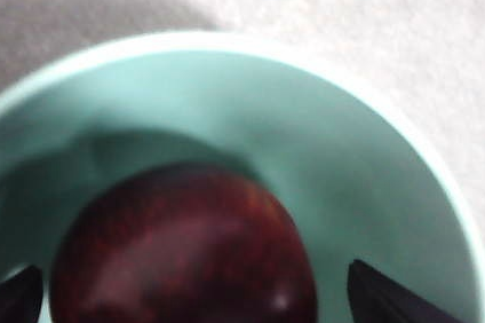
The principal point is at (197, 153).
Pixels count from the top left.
[request] Determine where the dark maroon plum lies with respect to the gripper's fingertips, reporting x, y, z in meters with camera axes x right, y down, z forward.
[reply] -0.004, -0.002, -0.024
